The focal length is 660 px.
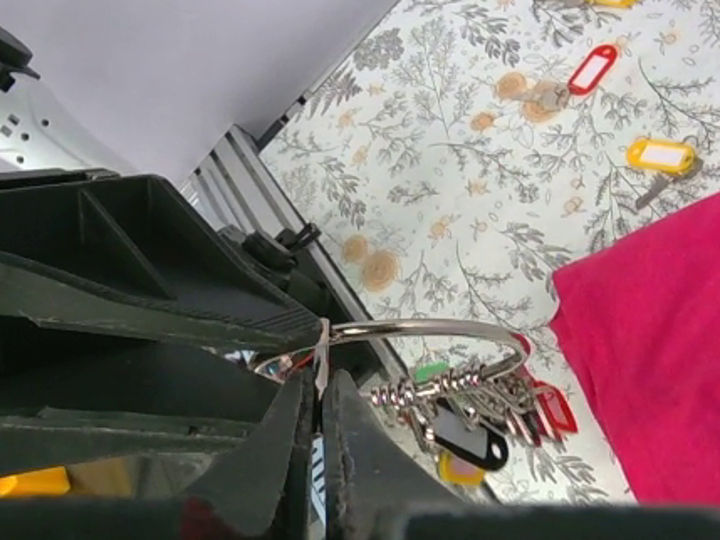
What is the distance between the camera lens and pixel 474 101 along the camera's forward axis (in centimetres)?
61.6

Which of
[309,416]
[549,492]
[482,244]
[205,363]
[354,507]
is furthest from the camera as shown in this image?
[482,244]

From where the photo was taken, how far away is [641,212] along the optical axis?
487mm

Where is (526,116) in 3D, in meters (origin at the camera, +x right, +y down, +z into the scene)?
(0.141, -0.131, 0.576)

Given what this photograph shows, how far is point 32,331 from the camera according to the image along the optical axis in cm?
17.1

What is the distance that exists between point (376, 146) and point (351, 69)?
0.121 meters

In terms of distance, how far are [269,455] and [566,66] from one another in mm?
554

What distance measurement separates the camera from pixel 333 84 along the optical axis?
2.423 ft

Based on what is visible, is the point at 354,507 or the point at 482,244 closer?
the point at 354,507

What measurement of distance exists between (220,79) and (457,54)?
0.937ft

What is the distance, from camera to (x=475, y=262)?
549 millimetres

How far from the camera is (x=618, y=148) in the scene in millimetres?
517

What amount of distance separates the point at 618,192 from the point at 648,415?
175 mm

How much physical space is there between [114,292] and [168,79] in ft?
2.165

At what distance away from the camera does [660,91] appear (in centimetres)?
51.6

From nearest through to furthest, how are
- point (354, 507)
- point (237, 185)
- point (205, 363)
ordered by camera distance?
point (354, 507)
point (205, 363)
point (237, 185)

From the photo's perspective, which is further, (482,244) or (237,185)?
(237,185)

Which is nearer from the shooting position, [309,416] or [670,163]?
[309,416]

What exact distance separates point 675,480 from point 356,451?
364 millimetres

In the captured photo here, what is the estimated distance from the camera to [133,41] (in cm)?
69.9

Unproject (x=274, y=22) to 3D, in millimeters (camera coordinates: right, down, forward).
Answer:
(-99, -283, 759)

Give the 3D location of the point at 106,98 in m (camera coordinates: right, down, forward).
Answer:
(-0.283, -0.192, 0.725)

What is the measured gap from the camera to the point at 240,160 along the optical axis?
780 mm
